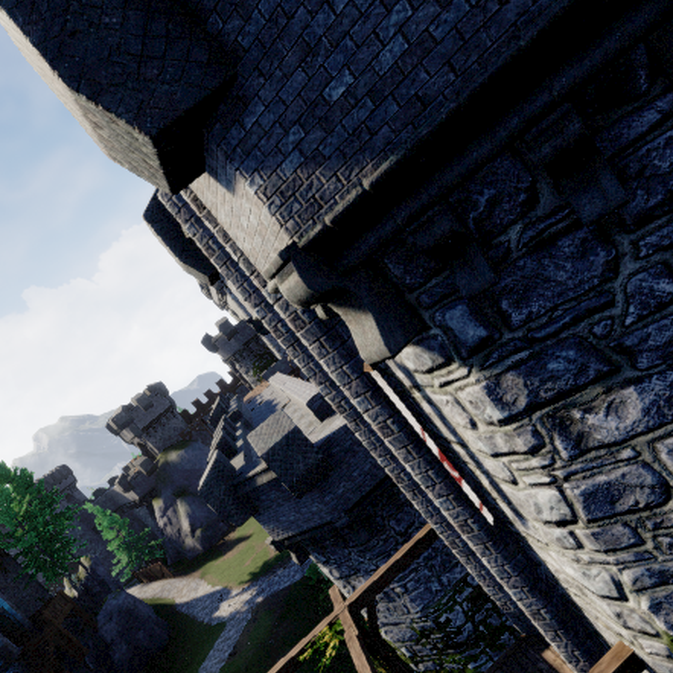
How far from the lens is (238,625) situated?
30.9 meters

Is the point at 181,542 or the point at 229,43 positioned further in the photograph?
the point at 181,542

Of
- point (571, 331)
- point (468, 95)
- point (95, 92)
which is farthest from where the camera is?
point (571, 331)

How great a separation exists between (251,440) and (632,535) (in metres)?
10.9

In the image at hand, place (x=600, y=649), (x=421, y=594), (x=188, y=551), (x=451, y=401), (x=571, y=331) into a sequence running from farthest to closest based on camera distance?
(x=188, y=551)
(x=421, y=594)
(x=600, y=649)
(x=451, y=401)
(x=571, y=331)

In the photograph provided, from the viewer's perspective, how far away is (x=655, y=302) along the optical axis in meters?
3.96

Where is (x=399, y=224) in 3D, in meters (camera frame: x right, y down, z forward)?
(0.52, -0.89, 4.13)

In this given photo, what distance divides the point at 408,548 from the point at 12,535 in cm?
3725

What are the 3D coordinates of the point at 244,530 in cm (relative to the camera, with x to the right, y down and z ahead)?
(-927, 1964, 4697)

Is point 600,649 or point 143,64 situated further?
point 600,649

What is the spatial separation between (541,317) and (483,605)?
14.9m

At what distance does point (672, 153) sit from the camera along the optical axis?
3.56m

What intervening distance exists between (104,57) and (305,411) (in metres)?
19.9

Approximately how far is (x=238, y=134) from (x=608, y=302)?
3.37m

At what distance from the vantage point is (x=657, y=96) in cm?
348

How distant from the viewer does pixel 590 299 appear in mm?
4141

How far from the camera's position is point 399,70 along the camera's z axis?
3581 millimetres

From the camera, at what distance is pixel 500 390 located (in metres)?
4.80

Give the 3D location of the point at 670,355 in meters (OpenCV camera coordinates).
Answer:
(2.78, 0.18, 4.07)

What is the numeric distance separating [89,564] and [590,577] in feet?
150

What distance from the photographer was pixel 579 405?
179 inches

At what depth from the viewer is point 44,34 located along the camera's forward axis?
375 cm

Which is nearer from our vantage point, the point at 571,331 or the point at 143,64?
the point at 143,64
